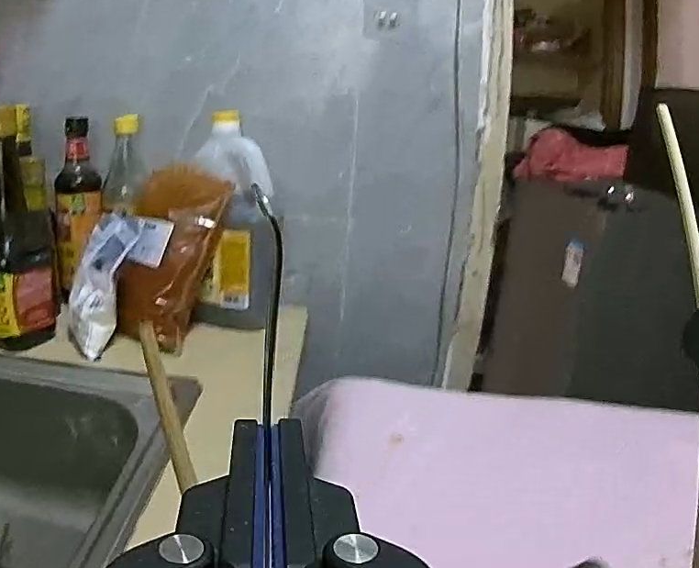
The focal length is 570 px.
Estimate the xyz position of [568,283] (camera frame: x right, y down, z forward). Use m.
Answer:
(0.514, -0.003, 1.249)

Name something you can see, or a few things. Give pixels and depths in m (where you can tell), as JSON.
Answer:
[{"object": "doorway", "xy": [651, 86]}, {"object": "metal spoon", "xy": [272, 306]}, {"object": "pink table", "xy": [484, 462], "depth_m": 0.448}, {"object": "chopstick", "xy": [693, 261]}]

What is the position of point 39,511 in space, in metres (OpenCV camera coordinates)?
(-0.323, 0.247, 0.501)

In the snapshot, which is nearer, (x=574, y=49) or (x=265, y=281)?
(x=265, y=281)

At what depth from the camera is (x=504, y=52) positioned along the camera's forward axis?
681 mm

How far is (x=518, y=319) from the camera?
152.9 cm

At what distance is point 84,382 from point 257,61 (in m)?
0.43

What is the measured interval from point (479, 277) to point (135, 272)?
452 mm

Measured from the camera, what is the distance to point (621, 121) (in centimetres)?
179.2

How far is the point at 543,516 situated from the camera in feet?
1.27

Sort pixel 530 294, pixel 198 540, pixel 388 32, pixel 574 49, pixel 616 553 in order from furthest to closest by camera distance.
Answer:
pixel 574 49 → pixel 530 294 → pixel 388 32 → pixel 616 553 → pixel 198 540

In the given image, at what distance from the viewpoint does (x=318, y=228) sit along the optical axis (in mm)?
728

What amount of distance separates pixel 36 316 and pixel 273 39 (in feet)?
1.43

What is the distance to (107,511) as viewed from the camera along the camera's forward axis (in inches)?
13.61

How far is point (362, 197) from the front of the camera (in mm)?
719

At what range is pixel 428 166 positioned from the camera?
27.96 inches

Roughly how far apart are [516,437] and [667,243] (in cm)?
89.0

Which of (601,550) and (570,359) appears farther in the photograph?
(570,359)
